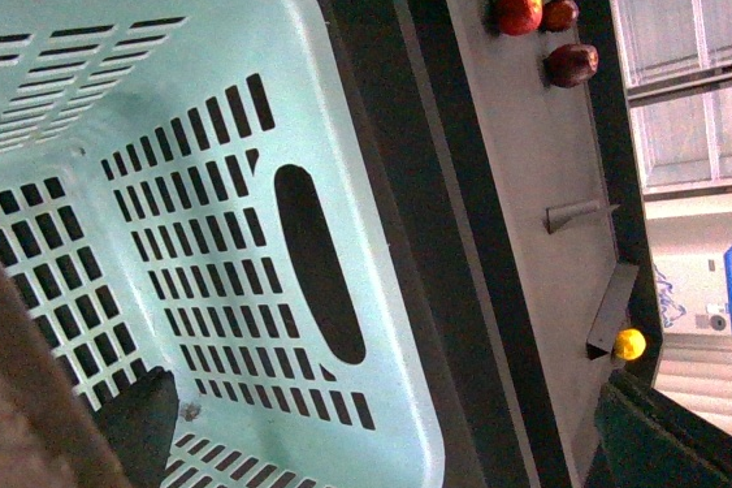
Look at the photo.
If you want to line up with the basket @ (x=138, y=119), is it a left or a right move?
left
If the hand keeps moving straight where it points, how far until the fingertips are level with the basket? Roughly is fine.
roughly 208mm
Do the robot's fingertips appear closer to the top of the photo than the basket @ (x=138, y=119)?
no
